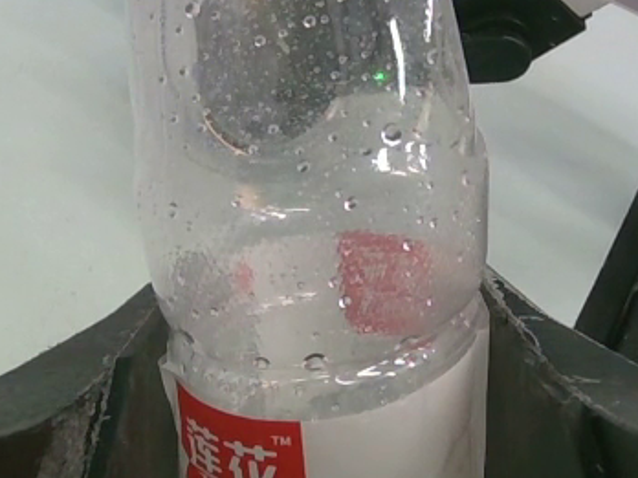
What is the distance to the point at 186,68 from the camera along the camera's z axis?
9.4 centimetres

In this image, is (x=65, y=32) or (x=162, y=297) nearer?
(x=162, y=297)

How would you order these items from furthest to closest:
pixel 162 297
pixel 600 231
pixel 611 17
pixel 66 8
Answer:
pixel 611 17 → pixel 66 8 → pixel 600 231 → pixel 162 297

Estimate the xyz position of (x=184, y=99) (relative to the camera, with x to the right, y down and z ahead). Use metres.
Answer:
(-0.018, -0.019, 0.095)

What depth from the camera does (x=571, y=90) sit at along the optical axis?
642 millimetres

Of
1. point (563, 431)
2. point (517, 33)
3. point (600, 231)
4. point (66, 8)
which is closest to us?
point (563, 431)

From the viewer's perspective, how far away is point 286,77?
9.4cm

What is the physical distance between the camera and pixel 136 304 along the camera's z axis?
4.59 inches

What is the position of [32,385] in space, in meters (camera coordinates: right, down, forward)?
(-0.033, 0.017, 0.085)

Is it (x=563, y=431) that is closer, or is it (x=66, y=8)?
(x=563, y=431)

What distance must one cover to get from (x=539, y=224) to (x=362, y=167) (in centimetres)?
49.3

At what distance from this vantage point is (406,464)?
10.1 cm

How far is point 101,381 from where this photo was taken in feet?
0.283

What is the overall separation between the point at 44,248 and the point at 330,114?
449mm

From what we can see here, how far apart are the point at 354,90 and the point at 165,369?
0.050 meters

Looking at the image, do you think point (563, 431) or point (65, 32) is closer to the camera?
point (563, 431)

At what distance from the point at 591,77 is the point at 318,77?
24.82 inches

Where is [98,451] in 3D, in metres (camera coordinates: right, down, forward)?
(-0.025, 0.024, 0.082)

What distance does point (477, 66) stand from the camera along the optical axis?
36.8 centimetres

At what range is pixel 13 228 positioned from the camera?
0.505 m

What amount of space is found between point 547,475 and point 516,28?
30.7 centimetres

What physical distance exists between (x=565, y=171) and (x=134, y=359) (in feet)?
1.810

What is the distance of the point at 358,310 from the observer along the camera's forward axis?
9.8 cm
